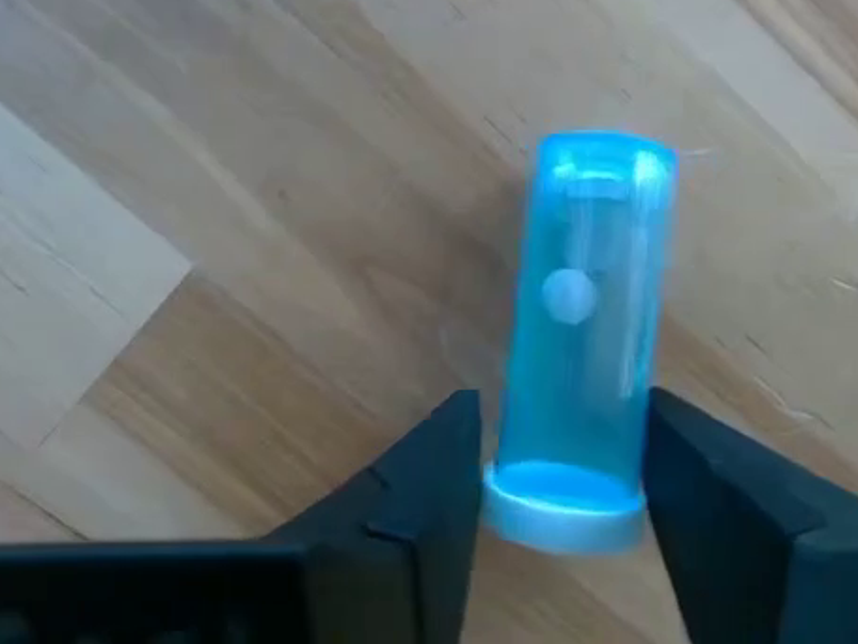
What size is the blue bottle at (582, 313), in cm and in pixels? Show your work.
Real size ≈ 6.3 cm
Opposite edges: (559, 553), (600, 133)
Apparent size = √((600 − 559)² + (553 − 133)²) = 422 px
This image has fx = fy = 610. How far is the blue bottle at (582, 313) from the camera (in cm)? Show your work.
Distance = focal length × real size / apparent size = 610 × 6.3 / 422 = 9.1 cm
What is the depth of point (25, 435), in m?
0.11
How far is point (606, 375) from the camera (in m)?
0.09
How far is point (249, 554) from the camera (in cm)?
3.5
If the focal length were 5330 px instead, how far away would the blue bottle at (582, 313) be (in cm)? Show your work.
Distance = focal length × real size / apparent size = 5330 × 6.3 / 422 = 79.6 cm
